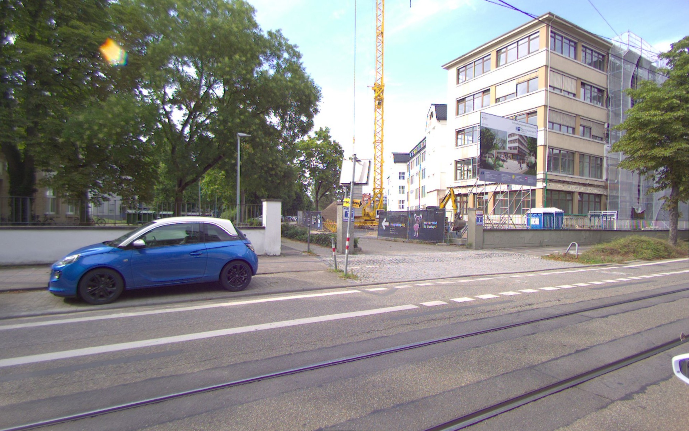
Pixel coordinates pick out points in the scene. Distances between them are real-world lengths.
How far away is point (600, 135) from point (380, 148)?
25786 mm

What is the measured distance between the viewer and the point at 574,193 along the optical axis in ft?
127

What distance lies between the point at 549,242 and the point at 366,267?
15.1 m

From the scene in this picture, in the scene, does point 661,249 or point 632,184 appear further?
point 632,184

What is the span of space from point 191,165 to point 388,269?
474 inches

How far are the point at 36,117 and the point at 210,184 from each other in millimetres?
18958

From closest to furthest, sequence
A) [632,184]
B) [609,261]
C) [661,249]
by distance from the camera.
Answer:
[609,261] < [661,249] < [632,184]

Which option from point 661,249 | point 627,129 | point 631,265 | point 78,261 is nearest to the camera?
point 78,261

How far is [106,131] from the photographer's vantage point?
14.9 m

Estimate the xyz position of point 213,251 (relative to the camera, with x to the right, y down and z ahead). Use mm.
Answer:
(-2675, 641, 7073)

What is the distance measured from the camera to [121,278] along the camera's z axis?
6.26 m

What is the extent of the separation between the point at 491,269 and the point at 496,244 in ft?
27.5

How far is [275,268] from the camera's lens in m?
9.62

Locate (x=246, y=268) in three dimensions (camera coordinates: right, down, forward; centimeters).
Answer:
(-213, 101, 745)

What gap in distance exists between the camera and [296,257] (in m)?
11.6

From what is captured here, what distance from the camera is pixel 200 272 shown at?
6.95 meters

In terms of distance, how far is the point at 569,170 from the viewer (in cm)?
3854

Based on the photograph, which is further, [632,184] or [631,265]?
[632,184]

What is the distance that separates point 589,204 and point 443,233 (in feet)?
102

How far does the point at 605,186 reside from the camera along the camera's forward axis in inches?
1660

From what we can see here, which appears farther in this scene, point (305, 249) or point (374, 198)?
point (374, 198)

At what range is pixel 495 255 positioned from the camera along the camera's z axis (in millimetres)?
14593

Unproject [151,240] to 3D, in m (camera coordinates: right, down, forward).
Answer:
(-3.62, 0.40, 6.55)
